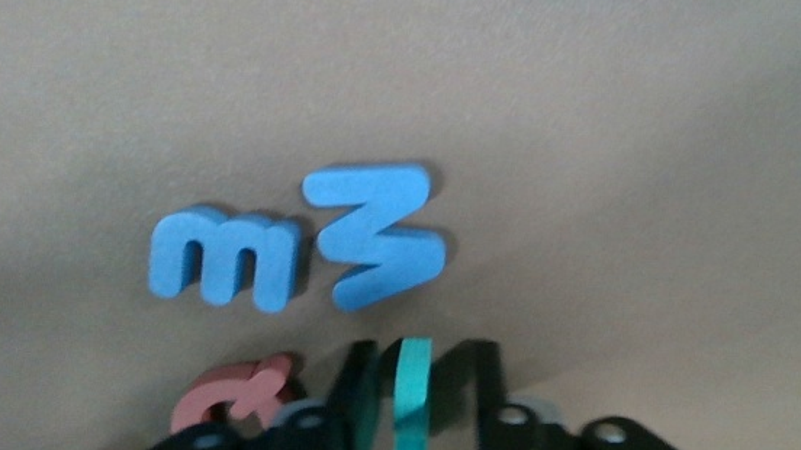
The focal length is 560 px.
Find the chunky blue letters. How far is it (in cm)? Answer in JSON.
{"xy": [276, 260], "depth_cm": 14.7}
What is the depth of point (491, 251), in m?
0.16
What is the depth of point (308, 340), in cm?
16.0
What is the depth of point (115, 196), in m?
0.15
